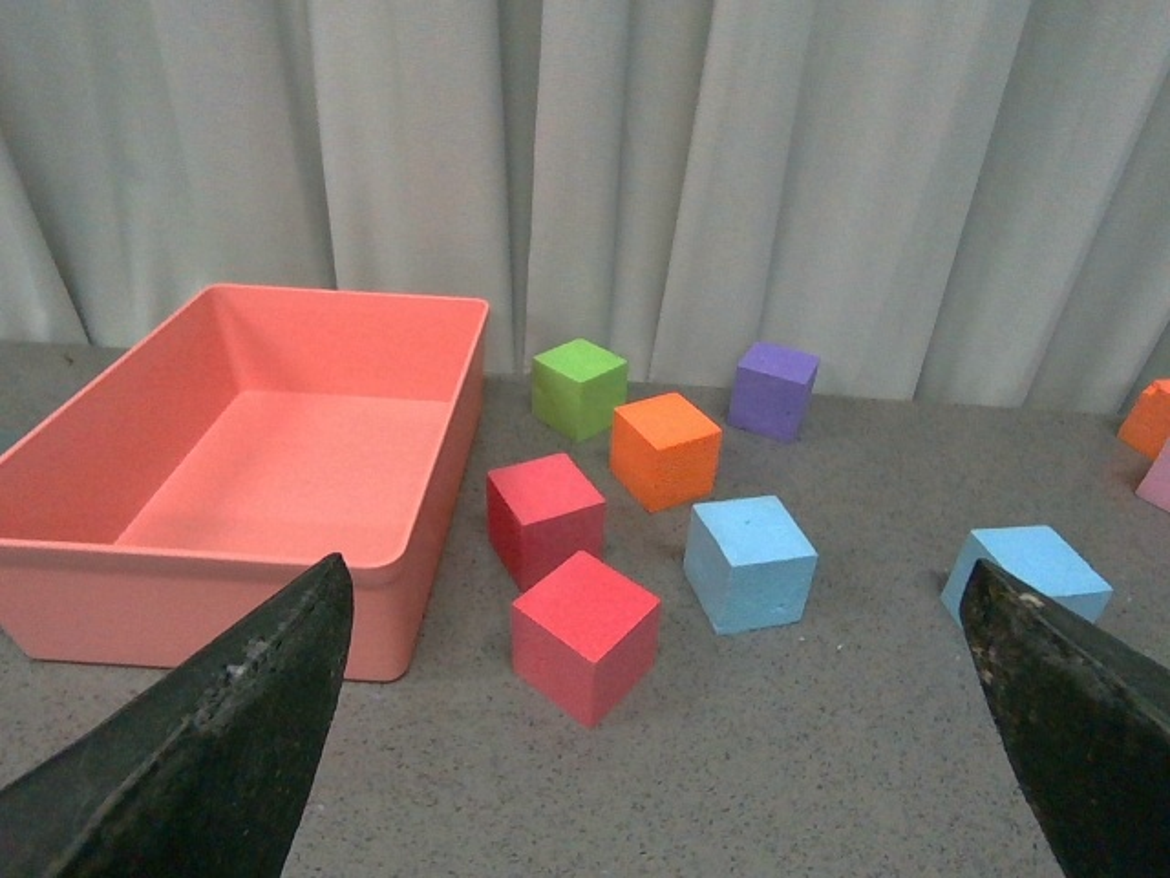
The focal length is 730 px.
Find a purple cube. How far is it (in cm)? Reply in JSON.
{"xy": [774, 375], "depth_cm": 62.9}
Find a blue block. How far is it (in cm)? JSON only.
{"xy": [750, 562], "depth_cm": 43.3}
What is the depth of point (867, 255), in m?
0.64
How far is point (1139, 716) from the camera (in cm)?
7.1
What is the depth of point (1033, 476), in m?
0.64
